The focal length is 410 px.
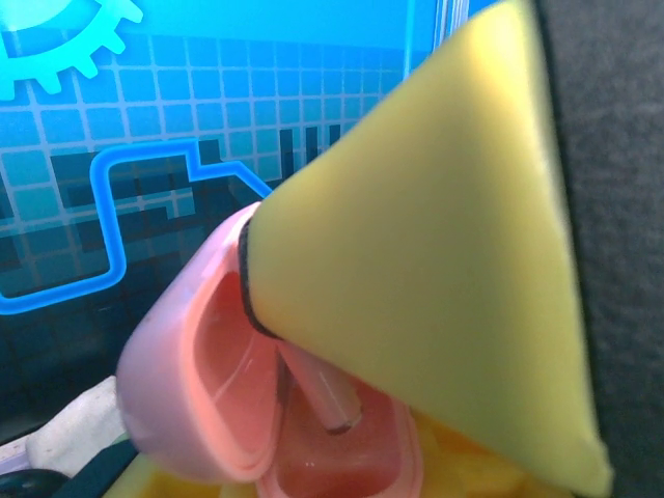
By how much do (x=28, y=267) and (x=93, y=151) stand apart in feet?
0.434

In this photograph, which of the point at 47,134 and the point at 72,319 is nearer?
the point at 47,134

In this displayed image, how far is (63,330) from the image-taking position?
0.438 metres

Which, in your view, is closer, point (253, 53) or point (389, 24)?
point (253, 53)

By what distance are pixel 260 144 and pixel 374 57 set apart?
23.0cm

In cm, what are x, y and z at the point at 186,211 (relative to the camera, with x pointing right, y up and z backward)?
(-17.7, 4.5, -48.9)

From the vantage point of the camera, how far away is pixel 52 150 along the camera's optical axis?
0.385 m

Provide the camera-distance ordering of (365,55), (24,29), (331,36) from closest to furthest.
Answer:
(24,29) < (331,36) < (365,55)

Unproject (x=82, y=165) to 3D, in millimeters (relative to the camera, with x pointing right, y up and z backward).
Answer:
(-252, 84, -404)

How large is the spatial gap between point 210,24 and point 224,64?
0.043 m

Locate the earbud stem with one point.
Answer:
(331, 392)

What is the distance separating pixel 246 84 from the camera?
1.608ft

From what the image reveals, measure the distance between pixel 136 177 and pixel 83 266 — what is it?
11.1 cm

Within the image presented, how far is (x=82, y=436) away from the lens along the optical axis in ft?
1.307

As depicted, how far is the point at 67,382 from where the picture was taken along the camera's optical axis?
458 millimetres

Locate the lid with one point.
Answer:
(192, 374)

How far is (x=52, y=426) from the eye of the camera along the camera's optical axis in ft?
1.318

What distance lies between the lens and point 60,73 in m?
0.372

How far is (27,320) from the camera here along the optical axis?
0.413 metres
